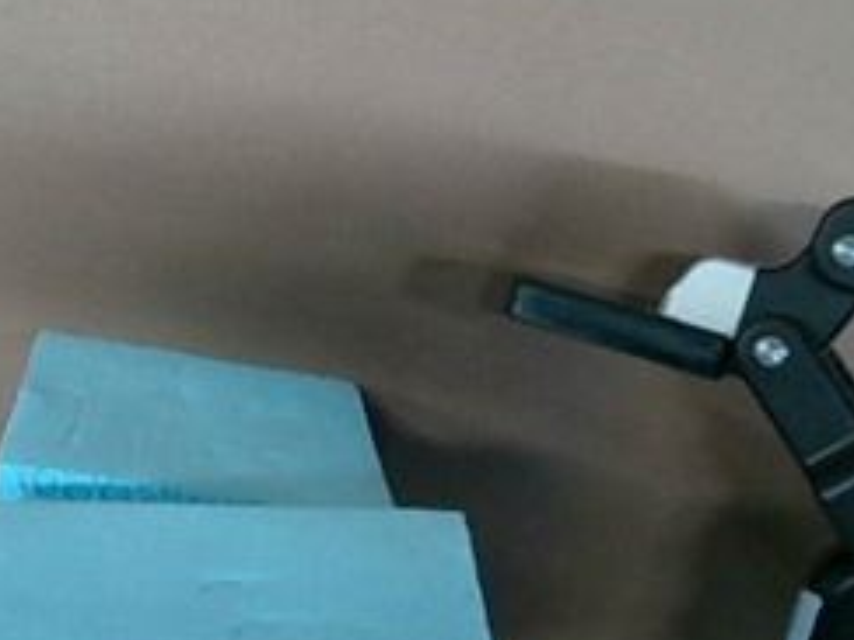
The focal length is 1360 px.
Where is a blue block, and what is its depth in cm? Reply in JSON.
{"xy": [117, 424], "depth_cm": 20.8}
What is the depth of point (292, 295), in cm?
24.7
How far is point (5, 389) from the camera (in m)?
0.25
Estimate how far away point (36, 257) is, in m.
0.24
